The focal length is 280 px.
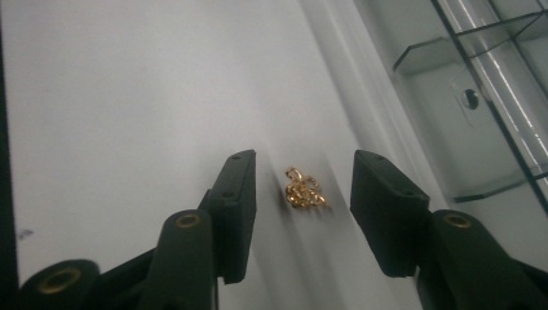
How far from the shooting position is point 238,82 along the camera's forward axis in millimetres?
126

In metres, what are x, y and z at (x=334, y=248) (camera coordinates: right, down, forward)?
(0.024, 0.037, 0.110)

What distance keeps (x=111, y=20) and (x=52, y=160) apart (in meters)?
0.070

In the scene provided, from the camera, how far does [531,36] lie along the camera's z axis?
0.433 feet

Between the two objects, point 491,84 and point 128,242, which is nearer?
point 128,242

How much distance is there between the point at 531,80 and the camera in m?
0.129

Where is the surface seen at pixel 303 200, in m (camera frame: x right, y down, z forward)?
(0.011, 0.018, 0.110)

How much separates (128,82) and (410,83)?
0.127m

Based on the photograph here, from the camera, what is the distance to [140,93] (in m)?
0.123

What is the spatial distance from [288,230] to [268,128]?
43 millimetres

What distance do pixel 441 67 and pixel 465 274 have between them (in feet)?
0.368

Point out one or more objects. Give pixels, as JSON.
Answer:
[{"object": "small gold chain", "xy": [304, 190]}]

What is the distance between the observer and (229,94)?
124 millimetres

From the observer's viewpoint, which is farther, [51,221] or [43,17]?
[43,17]

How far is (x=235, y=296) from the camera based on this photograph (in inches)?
4.09

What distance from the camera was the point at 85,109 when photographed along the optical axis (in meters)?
0.120

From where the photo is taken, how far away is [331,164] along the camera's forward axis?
11.8cm
